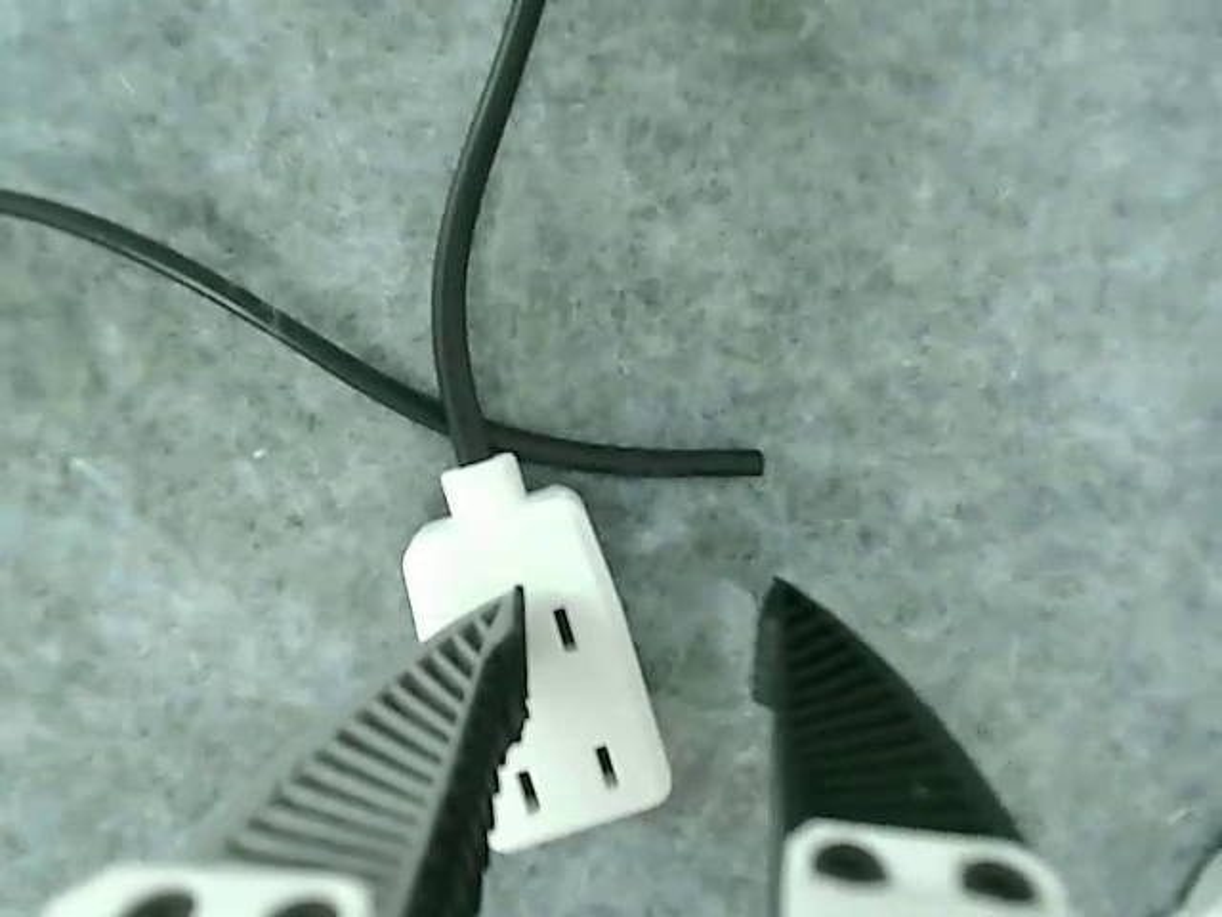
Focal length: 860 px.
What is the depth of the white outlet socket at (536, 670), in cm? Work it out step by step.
True size ≈ 5.5 cm
Edge pixels: (468, 466), (589, 827)
Size in pixels = √((589 − 468)² + (827 − 466)²) = 381 px
Distance = focal length × true size / size in pixels = 860 × 5.5 / 381 = 12.4 cm
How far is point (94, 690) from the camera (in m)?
0.136
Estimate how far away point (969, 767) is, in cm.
8.7
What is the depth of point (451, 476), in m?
0.128
